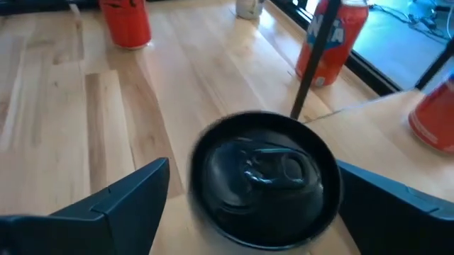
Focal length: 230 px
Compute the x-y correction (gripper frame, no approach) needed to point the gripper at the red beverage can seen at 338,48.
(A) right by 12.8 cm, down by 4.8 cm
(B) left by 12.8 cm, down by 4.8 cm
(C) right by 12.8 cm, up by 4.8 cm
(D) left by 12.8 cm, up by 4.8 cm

C

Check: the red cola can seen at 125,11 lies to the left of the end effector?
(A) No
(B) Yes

B

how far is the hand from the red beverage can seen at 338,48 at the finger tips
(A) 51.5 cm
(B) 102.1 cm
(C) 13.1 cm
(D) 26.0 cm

D

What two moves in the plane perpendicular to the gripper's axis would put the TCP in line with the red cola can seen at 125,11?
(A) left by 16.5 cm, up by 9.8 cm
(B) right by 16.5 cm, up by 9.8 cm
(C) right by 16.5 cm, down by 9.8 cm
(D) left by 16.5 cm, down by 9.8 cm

A

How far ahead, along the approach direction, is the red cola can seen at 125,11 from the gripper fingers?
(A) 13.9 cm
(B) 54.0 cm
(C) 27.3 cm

C

